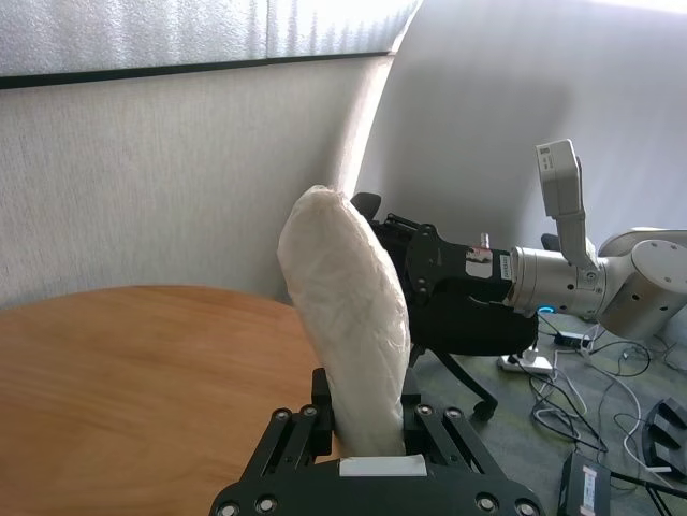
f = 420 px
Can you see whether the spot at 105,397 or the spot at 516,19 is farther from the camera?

the spot at 516,19

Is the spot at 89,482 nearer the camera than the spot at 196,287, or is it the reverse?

the spot at 89,482

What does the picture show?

A black gripper holds a pale, elongated, wrinkled object beside a round wooden table, with a white and black robot arm and cables behind it.

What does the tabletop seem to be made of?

It seems to be made of wood or a wood-look material.

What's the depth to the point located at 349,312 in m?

0.144 meters

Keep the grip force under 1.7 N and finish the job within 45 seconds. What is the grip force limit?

The grip force limit is 1.7 N.

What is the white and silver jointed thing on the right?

A robot arm

